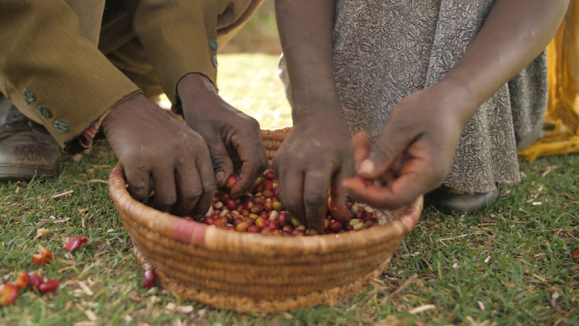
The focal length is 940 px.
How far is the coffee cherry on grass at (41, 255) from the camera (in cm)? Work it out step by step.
Endpoints: (48, 248), (36, 264)
Actual size: about 2.0 cm
Apparent size = sqrt((48 - 36)^2 + (264 - 248)^2) = 20 px
Depth = focal length * actual size / apparent size = 940 * 2.0 / 20 = 94.0 cm
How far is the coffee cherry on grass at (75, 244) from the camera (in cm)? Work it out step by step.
Endpoints: (66, 250), (85, 237)
Actual size: about 2.5 cm
Apparent size = sqrt((85 - 66)^2 + (250 - 237)^2) = 23 px
Depth = focal length * actual size / apparent size = 940 * 2.5 / 23 = 102.2 cm
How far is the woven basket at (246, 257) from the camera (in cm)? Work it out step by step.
Endpoints: (108, 185), (420, 218)
Actual size: about 30.1 cm
Apparent size = sqrt((420 - 108)^2 + (218 - 185)^2) = 314 px
Depth = focal length * actual size / apparent size = 940 * 30.1 / 314 = 90.1 cm
